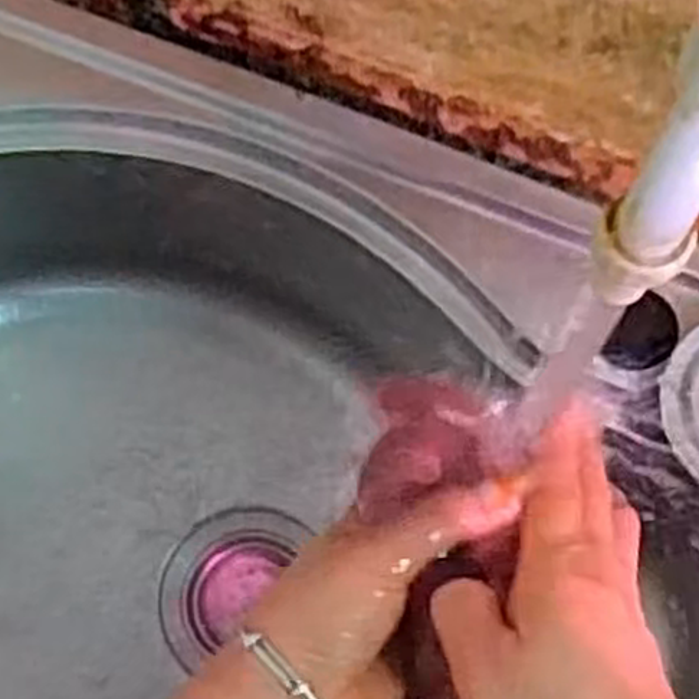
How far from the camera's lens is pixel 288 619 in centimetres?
40.1

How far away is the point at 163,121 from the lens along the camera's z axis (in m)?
0.537

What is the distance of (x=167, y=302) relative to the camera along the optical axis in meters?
0.660

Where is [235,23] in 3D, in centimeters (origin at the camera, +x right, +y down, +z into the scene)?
(-5.8, -15.7, 56.0)

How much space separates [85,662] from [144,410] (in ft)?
0.513

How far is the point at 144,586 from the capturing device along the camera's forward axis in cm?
63.4

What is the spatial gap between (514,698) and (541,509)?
0.074m

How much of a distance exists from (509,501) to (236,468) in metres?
0.278

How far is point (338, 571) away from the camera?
0.401m

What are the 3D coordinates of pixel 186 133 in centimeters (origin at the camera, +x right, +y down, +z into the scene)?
(-8.0, -10.2, 53.9)

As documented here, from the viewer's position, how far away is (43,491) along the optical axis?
0.644 metres

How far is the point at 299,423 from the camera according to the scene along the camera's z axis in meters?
0.660

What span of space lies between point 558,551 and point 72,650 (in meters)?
0.349

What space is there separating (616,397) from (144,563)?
0.296 meters

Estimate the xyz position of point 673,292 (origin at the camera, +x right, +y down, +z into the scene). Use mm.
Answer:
(144, -23, 515)

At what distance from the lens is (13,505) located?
640 mm

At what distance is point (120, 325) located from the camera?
65.9cm
